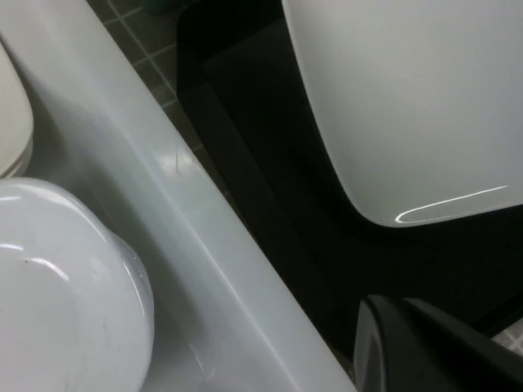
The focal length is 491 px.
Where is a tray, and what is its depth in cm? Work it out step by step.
Position in the image: (275, 164)
Edge pixels: (177, 83), (514, 321)
Size in pixels = √((514 − 177)² + (321 − 83)²) = 413 px
Physical size ≈ 28.3 cm
Distance = focal length × physical size ÷ size in pixels = 491 × 28.3 ÷ 413 = 33.6 cm
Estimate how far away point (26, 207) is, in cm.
23.3
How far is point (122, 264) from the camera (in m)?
0.23
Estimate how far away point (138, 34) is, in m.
0.36
